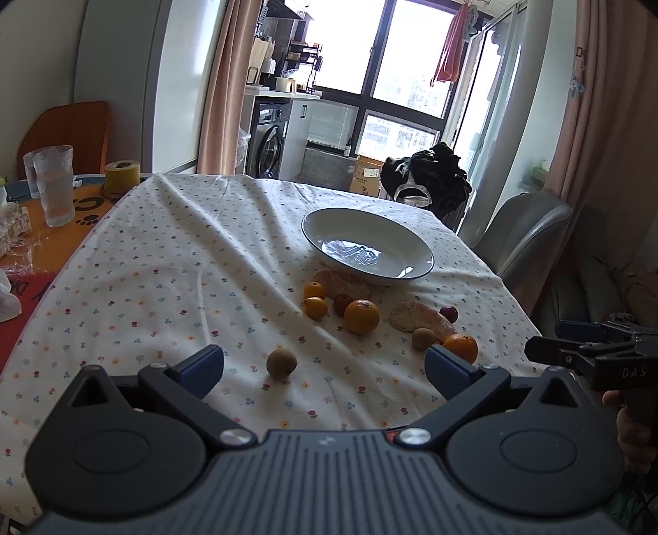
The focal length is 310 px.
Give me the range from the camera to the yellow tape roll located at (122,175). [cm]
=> Looks like 49.3 cm.
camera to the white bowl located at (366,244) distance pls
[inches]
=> I'd estimate 20.2 in.
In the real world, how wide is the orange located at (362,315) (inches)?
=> Roughly 1.5 in.
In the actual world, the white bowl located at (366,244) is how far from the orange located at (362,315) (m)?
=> Close to 0.211 m.
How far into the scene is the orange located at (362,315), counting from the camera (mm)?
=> The orange located at (362,315) sits about 326 mm away.
